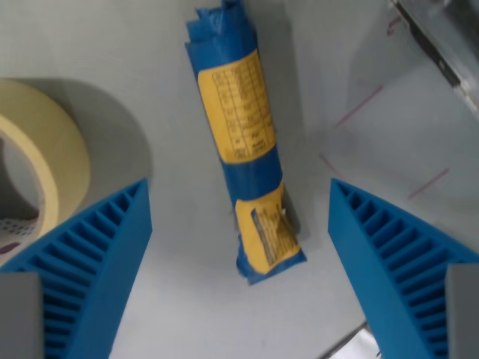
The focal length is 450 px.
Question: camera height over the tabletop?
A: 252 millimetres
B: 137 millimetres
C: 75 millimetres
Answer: A

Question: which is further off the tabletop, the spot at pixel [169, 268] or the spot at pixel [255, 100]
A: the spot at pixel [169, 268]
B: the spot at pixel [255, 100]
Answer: B

